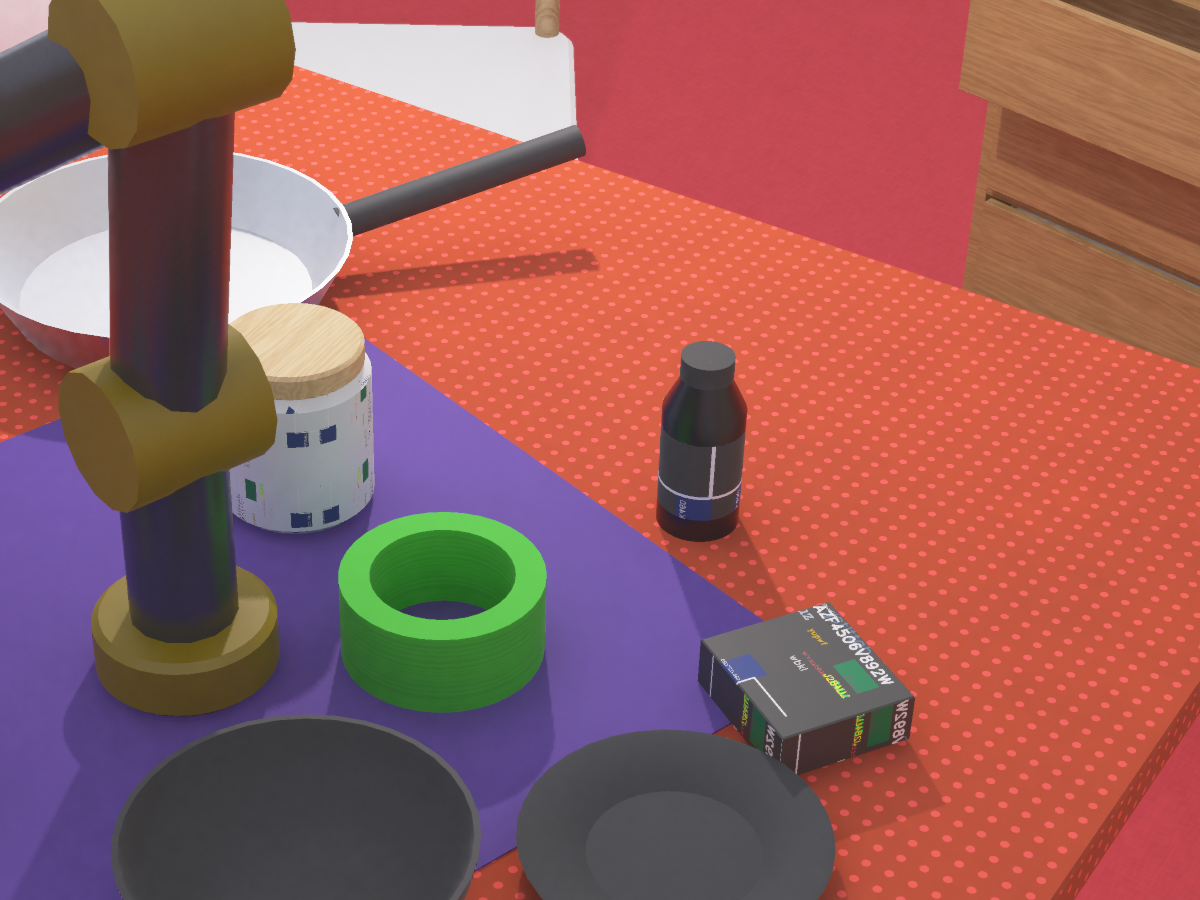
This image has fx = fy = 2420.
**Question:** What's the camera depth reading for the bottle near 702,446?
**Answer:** ~1.33 m

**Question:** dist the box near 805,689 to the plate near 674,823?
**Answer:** ~0.10 m

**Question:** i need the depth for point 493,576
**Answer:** ~1.29 m

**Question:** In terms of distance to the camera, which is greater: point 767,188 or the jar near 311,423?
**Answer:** point 767,188

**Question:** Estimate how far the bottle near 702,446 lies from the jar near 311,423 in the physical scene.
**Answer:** ~0.21 m

